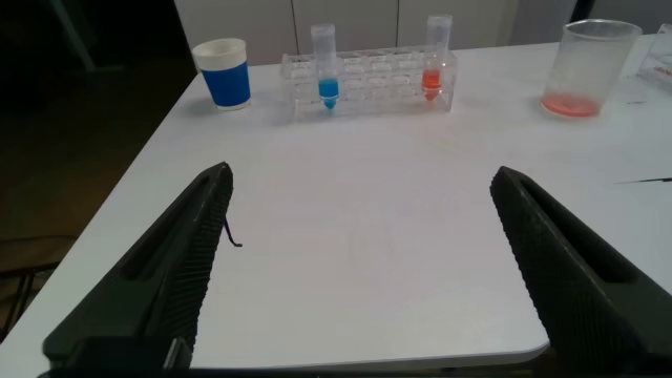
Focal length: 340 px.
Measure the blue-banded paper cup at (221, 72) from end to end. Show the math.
Real size: about 10.7 cm
Edge pixels: (218, 40), (225, 109)
Apparent size = sqrt((225 - 218)^2 + (109 - 40)^2) = 69 px
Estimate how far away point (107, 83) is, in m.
2.745
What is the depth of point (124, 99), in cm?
249.2
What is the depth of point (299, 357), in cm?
23.9
